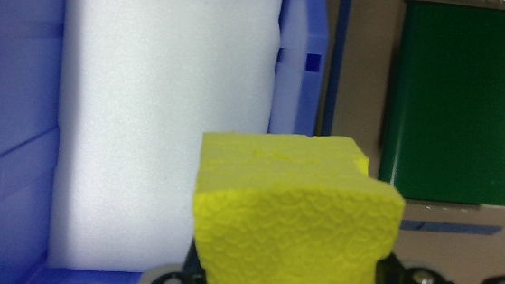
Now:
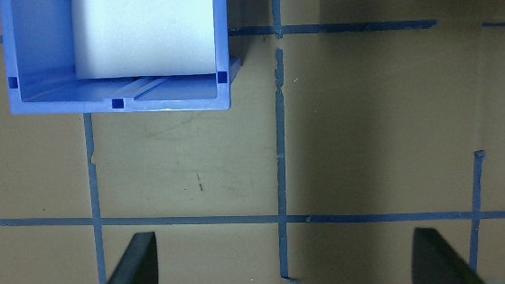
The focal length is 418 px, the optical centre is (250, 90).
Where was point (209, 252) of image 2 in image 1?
out of view
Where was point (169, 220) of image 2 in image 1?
out of view
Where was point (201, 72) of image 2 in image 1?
hidden
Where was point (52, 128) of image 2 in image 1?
out of view
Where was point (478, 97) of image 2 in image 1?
out of view
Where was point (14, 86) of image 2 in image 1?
out of view
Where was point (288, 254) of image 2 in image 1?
out of view
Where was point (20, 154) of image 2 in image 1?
out of view
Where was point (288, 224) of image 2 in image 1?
out of view
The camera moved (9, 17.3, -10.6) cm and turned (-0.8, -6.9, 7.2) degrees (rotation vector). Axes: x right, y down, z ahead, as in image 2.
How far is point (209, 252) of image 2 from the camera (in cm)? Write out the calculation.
Same point in image 1: out of view, so can't triangulate
Depth ≈ 53.9 cm
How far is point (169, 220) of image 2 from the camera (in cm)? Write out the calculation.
Same point in image 1: out of view, so can't triangulate
Depth ≈ 53.6 cm
